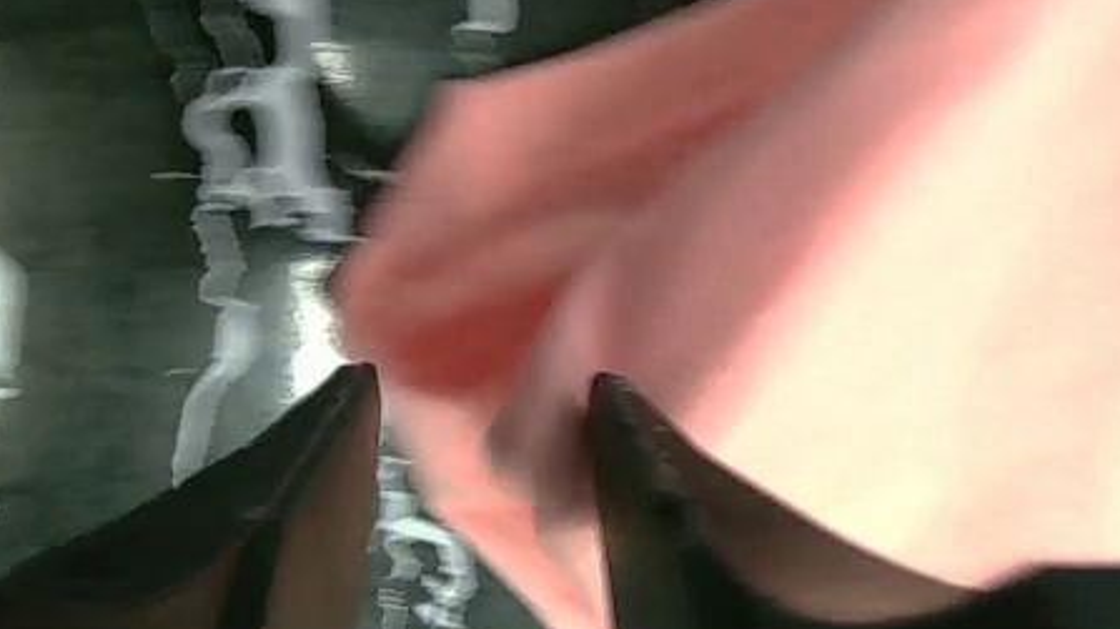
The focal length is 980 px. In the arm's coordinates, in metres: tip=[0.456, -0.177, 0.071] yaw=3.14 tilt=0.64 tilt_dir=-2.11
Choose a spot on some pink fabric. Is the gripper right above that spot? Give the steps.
Pink fabric: at (923, 216)
Where the gripper would land: (391, 292)
Offset right in the image ≈ 0.098 m
Offset up in the image ≈ 0.017 m
Image right, in the arm's axes = (cos(yaw), sin(yaw)) = (cos(3.14), sin(3.14)) = (-1.000, 0.002)
Image up, in the arm's axes = (-sin(yaw), cos(yaw)) = (-0.002, -1.000)
Move = offset right × image right + offset up × image up = 0.098 × (-1.000, 0.002) + 0.017 × (-0.002, -1.000) = (-0.098, -0.017) m
Target = tip + move = (0.456, -0.177) + (-0.098, -0.017) = (0.358, -0.194) m
Distance to move = √((-0.098)² + (-0.017)²) = 0.099 m
Lined up (within 0.02 m)? 0.099 ≥ 0.02, so no
